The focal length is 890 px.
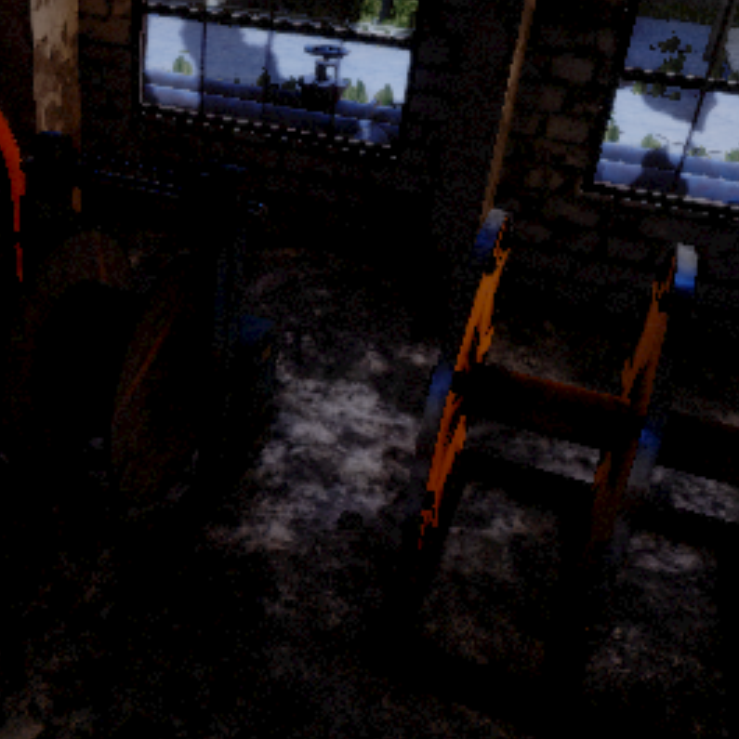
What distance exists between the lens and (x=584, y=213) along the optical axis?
823 cm

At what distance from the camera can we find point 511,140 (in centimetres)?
812

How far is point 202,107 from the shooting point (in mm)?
12131

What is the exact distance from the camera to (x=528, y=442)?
7.00m

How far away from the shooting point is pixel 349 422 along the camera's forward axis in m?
6.87

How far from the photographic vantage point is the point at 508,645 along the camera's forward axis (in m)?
5.06

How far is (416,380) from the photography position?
298 inches

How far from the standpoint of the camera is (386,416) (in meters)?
7.04
